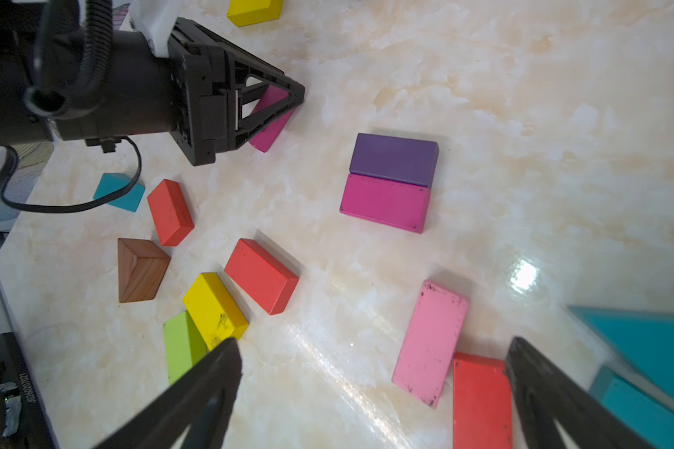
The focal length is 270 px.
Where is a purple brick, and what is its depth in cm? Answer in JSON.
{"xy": [391, 158], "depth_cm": 19.2}
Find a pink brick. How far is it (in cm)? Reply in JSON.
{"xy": [442, 307], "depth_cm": 16.3}
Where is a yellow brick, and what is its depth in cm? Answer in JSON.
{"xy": [220, 320], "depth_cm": 22.0}
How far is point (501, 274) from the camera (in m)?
0.17
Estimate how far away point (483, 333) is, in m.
0.17
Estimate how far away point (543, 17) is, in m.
0.19
